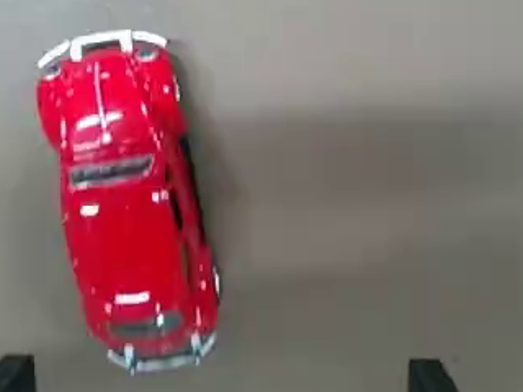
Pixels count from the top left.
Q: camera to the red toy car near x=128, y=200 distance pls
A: 7.7 inches
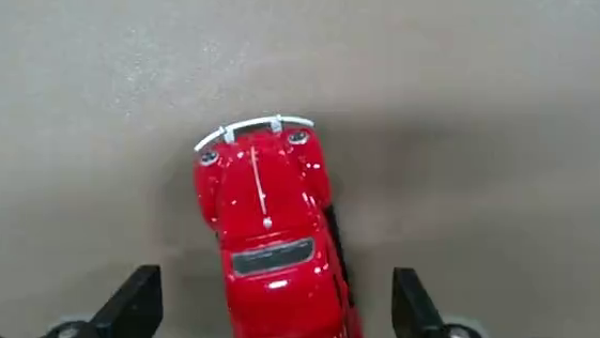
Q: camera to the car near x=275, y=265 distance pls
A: 4.9 inches
